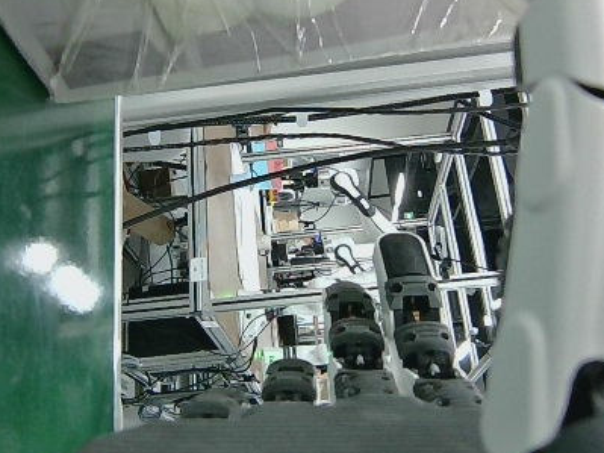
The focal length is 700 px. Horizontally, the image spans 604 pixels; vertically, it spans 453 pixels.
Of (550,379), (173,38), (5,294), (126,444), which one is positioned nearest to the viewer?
(550,379)

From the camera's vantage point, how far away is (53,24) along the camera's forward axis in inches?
7.67

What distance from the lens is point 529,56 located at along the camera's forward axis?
3.17 inches

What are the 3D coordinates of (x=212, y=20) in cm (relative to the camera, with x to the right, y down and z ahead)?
(-2.6, -6.0, 20.4)

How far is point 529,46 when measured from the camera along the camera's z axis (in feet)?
0.265

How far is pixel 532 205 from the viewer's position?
0.252ft

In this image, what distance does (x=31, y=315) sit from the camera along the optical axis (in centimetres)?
19.0

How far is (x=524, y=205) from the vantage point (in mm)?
78

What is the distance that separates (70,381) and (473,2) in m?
0.168

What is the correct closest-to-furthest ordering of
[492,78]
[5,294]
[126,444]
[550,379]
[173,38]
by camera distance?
[550,379] < [126,444] < [5,294] < [173,38] < [492,78]

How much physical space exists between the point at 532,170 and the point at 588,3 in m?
0.019

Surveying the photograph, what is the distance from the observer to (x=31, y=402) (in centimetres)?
18.4

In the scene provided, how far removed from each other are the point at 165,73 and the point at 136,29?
2.4cm

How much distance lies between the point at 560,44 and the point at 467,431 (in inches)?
2.03

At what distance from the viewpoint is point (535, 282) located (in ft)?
0.245

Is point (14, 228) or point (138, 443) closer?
point (138, 443)

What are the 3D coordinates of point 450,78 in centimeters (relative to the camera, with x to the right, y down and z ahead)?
(10.6, -10.6, 50.1)

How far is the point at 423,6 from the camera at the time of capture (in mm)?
209

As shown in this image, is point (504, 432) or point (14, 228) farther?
point (14, 228)

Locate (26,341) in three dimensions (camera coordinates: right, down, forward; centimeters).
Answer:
(-7.3, 3.0, 18.5)
